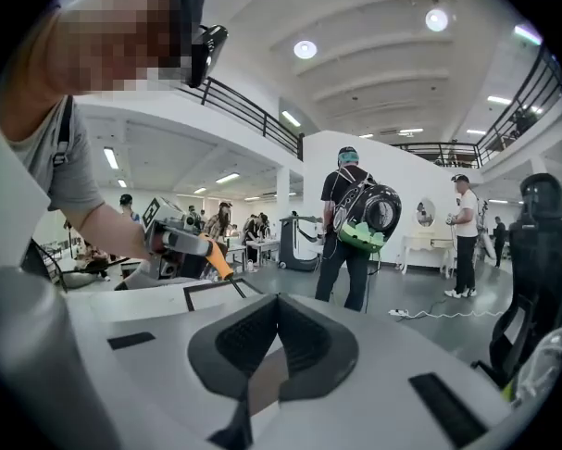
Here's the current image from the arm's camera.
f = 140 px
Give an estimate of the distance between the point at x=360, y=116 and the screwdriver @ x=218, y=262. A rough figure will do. around 8.1 m
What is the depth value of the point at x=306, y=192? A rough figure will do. around 4.0 m
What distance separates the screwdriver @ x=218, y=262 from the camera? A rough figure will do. around 0.2 m
